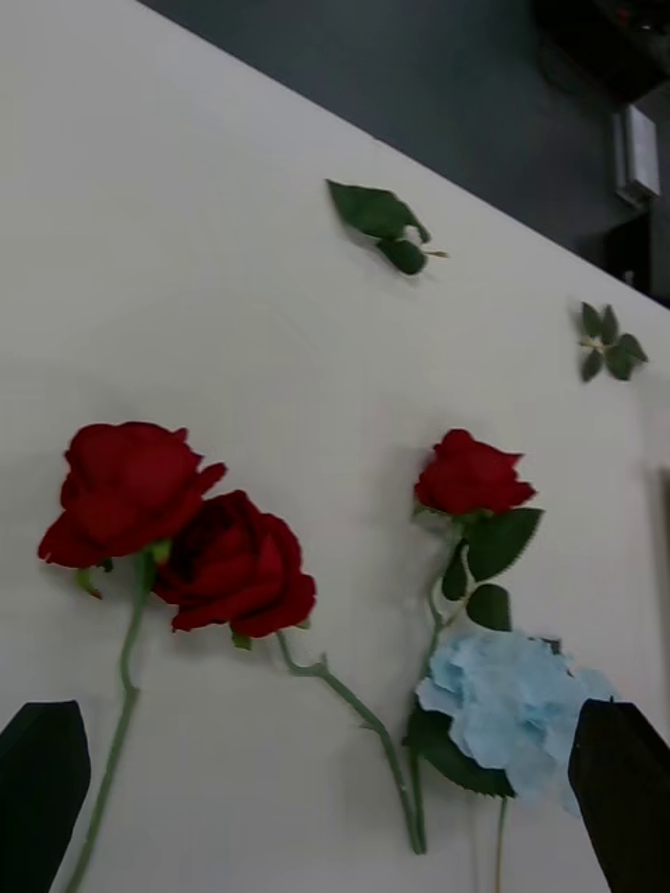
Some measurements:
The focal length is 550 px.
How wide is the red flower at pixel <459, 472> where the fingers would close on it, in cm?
5.3 cm.

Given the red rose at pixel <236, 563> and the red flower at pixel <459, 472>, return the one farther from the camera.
The red flower.

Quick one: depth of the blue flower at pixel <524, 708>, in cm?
37.1 cm.

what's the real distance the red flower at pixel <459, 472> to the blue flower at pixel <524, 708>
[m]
0.168 m.

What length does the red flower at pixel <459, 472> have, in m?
0.075 m.

